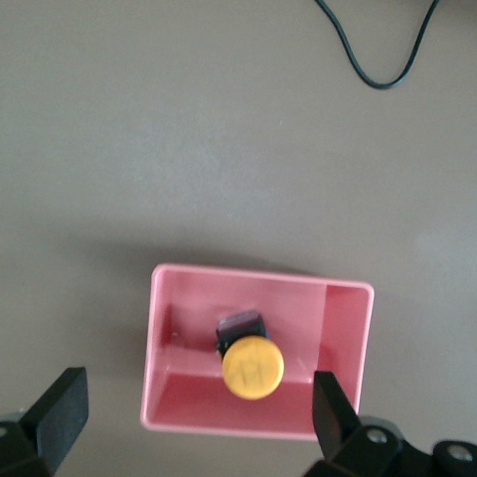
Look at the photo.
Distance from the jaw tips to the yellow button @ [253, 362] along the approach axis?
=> For the fingertips to be even with the yellow button @ [253, 362], the arm must advance 71 mm.
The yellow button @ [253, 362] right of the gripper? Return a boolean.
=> True
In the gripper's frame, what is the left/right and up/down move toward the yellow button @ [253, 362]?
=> The sideways and vertical offset from the gripper's axis to the yellow button @ [253, 362] is 27 mm right and 24 mm down.
